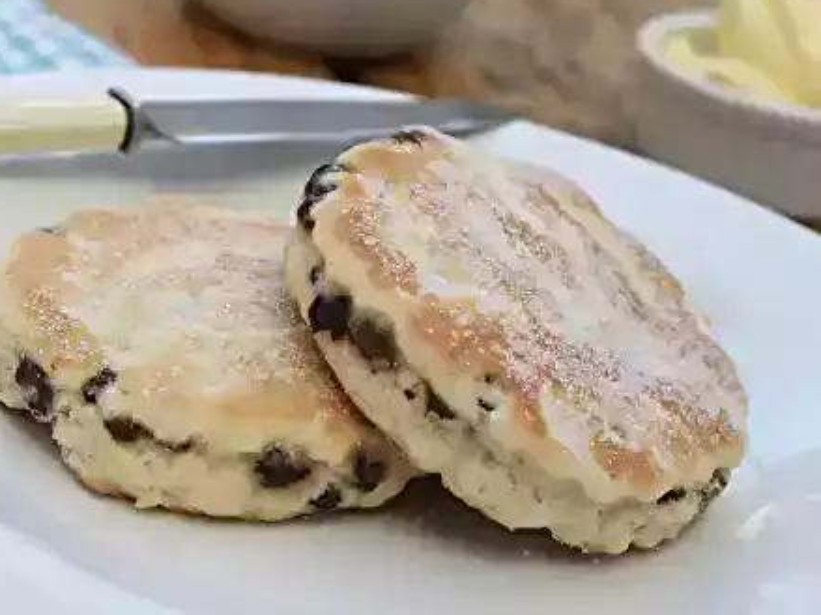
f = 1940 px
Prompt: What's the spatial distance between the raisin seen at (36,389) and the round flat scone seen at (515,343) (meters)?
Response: 0.064 meters

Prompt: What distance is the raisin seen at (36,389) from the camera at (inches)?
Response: 10.2 inches

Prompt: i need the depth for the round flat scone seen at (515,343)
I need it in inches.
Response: 9.9 inches

